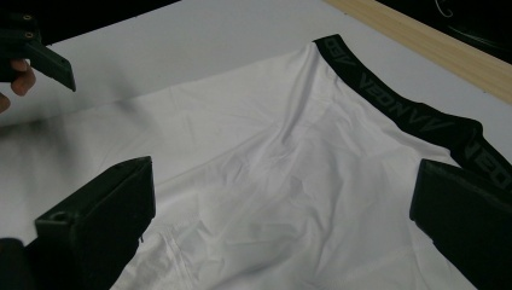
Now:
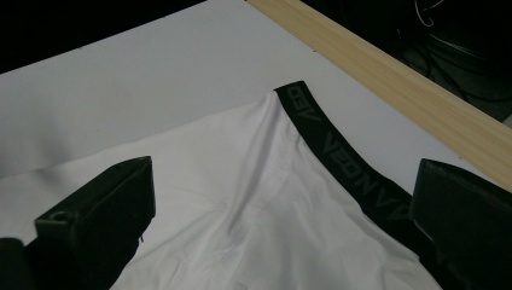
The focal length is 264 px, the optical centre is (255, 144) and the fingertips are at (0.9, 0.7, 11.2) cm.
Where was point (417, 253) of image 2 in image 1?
[448, 148]
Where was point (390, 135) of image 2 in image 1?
[419, 75]
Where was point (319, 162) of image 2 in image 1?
[356, 94]
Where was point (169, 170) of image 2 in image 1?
[225, 102]
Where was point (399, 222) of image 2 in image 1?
[430, 132]
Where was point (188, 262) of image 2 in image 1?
[250, 165]
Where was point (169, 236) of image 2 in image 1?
[232, 147]
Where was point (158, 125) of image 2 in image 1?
[212, 70]
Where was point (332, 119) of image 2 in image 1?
[365, 63]
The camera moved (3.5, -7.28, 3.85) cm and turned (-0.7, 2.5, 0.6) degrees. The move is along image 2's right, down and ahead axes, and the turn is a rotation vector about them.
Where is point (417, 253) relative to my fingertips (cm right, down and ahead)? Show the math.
Same point in image 1: (448, 148)
Lens distortion: small
Without the rotation = (448, 148) rotated by (0.7, -2.5, -0.6) degrees = (431, 143)
Disparity in y = 143 - 253 = -110 px
Pixels from centre = 143 - 144 = -1 px
Depth = (focal length * move down - pixels from centre * move ahead) / disparity = (264 * (-7.28) - (-1) * 3.85) / (-110) = (-1921.92 - (-3.85)) / (-110) = -1918.07 / (-110) = 17.4 cm
Right of the camera ~ 10.8 cm
Down from the camera ~ 7.3 cm
From the fingertips = (right, down, depth) - fingertips = (10.8, 7.3, 17.4) - (0.9, 0.7, 11.2) = (9.9, 6.6, 6.2) cm
Would closing now pinch that exact spot? no
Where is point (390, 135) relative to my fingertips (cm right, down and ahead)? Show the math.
Same point in image 1: (419, 75)
Lens distortion: small
Without the rotation = (419, 75) rotated by (0.7, -2.5, -0.6) degrees = (403, 72)
Disparity in y = 72 - 135 = -63 px
Pixels from centre = 72 - 144 = -72 px
Depth = (focal length * move down - pixels from centre * move ahead) / disparity = (264 * (-7.28) - (-72) * 3.85) / (-63) = (-1921.92 - (-277.2)) / (-63) = -1644.72 / (-63) = 26.1 cm
Right of the camera = (x - centre x) * depth / focal length = (390 - 255) * 26.1 / 264 = 13.3 cm
Down from the camera = (y - centre y) * depth / focal length = (135 - 144) * 26.1 / 264 = -0.9 cm
From the fingertips = (right, down, depth) - fingertips = (13.3, -0.9, 26.1) - (0.9, 0.7, 11.2) = (12.4, -1.6, 14.9) cm
Would closing now pinch that exact spot? no
